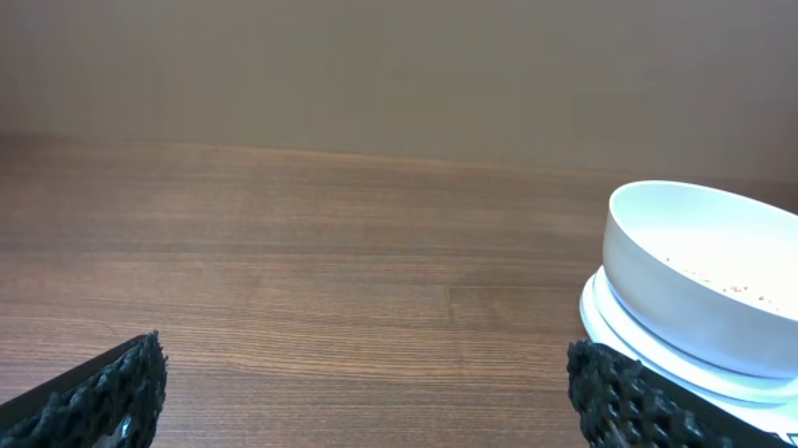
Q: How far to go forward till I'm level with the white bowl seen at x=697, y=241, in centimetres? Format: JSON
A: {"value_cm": 24.4}
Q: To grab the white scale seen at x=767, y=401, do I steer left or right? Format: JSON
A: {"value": "right"}
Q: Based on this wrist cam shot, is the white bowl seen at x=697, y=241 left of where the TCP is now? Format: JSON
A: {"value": false}
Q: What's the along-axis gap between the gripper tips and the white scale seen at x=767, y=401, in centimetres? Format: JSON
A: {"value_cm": 11.7}
